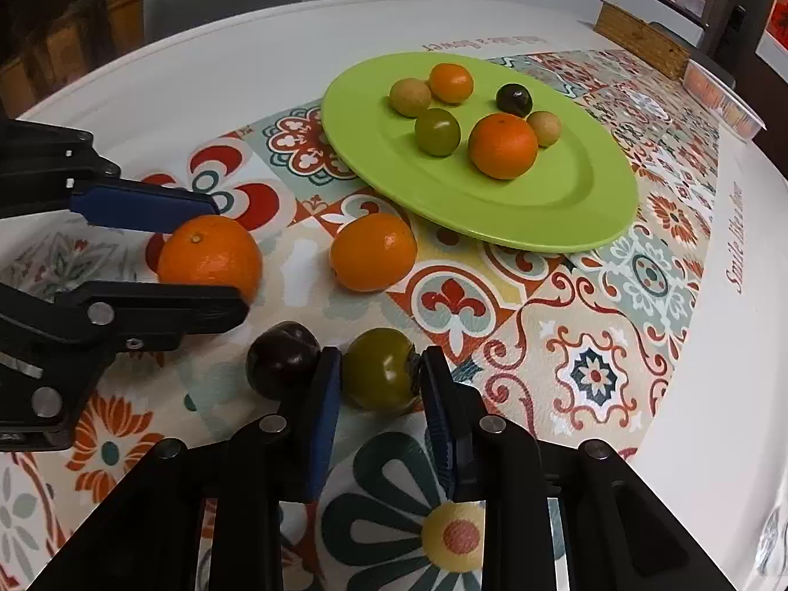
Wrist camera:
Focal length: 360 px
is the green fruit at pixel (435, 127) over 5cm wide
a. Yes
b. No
b
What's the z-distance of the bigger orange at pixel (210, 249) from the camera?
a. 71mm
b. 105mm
b
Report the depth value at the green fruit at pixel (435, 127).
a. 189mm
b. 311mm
a
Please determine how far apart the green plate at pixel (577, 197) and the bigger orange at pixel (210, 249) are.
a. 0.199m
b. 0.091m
a
